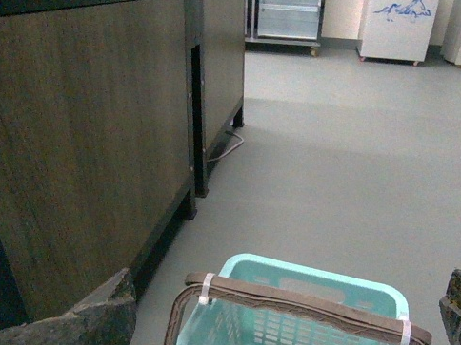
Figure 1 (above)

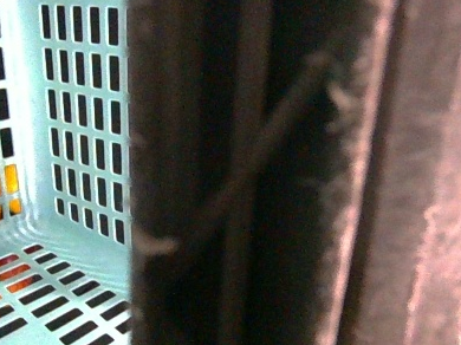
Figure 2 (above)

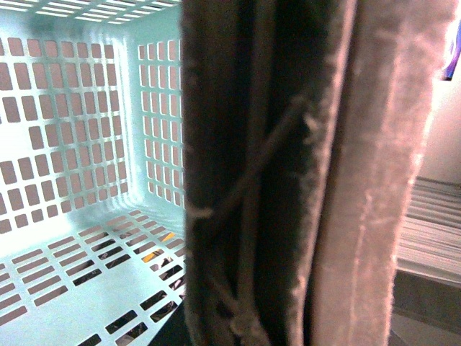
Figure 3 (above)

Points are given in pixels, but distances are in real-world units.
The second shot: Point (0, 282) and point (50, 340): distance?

Approximately 73 mm.

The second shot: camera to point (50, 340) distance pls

259 mm or so.

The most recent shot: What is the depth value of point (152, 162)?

It's about 336 mm away.

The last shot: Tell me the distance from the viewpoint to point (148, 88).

It's roughly 303 mm from the lens.

